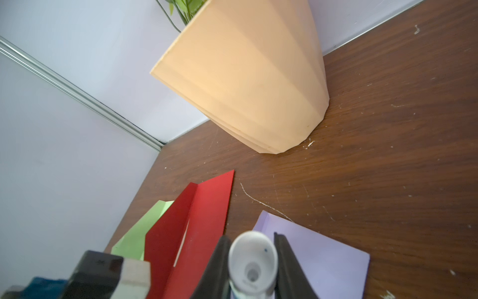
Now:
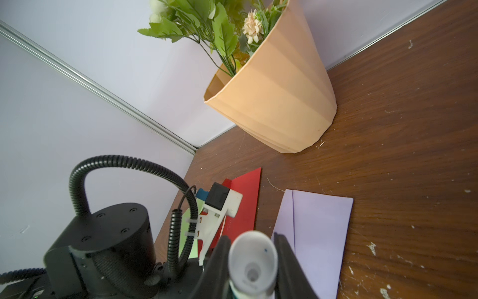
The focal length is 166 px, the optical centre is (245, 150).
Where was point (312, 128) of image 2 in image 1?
[301, 123]
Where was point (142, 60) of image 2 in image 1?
[85, 23]
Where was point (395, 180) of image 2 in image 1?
[415, 197]
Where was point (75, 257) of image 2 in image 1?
moved
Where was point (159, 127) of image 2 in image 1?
[114, 116]
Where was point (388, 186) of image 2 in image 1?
[405, 204]
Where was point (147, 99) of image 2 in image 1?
[96, 79]
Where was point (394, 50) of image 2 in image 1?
[398, 36]
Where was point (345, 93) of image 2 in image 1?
[339, 84]
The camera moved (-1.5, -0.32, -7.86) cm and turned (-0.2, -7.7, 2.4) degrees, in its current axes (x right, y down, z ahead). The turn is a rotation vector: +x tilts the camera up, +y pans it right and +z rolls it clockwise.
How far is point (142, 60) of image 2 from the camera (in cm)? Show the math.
Match in image 1: (85, 23)
Lens distortion: small, but non-square pixels can throw off triangulation
Depth by eye ≈ 53.2 cm
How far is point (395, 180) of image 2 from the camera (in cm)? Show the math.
Match in image 1: (415, 197)
Lens distortion: small
Corrected for the turn = (415, 197) rotated by (0.2, 7.7, -2.4) degrees = (470, 196)
Disparity in x = 470 - 395 = 75 px
Pixels from centre = 470 - 245 = 225 px
Depth = (focal length · move right - pixels from centre · move ahead) / disparity = (166 · (-1.5) - 225 · (-7.86)) / 75 = (-249 - (-1768.5)) / 75 = 1519.5 / 75 = 20.3 cm
